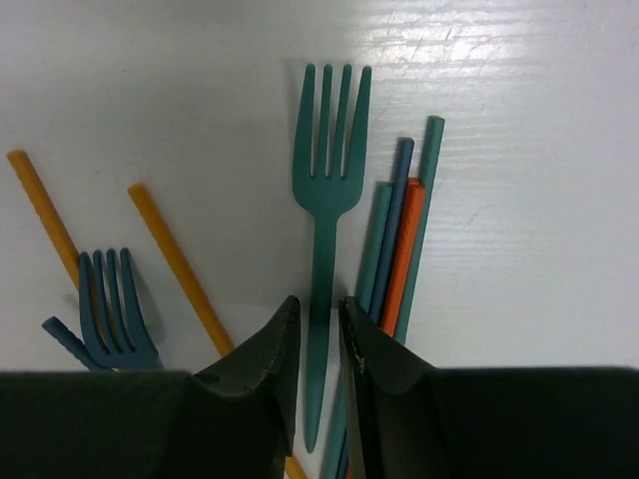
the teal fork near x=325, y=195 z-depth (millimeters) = 129
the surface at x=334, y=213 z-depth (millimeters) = 132
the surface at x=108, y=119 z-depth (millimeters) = 116
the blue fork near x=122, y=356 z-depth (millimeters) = 143
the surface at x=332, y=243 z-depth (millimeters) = 138
